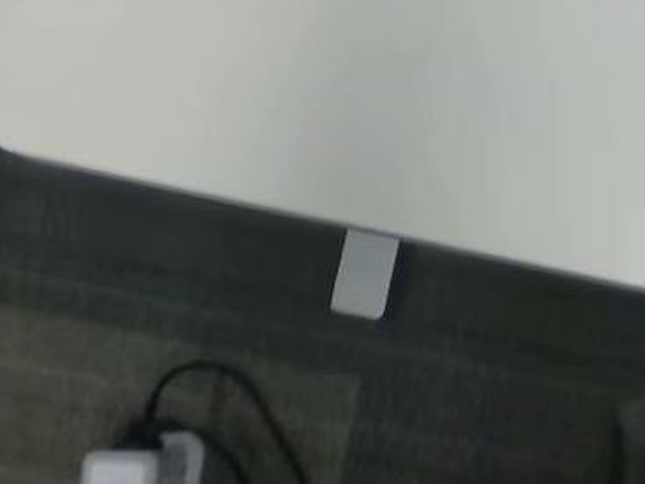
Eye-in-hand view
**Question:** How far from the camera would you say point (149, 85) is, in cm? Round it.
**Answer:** About 49 cm

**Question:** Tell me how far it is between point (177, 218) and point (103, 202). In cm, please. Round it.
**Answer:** About 10 cm

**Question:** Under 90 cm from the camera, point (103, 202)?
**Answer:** No

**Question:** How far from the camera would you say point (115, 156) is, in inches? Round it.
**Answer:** About 19 in

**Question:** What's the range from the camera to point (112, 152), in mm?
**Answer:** About 486 mm

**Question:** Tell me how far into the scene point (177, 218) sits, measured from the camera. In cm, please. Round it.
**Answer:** About 137 cm

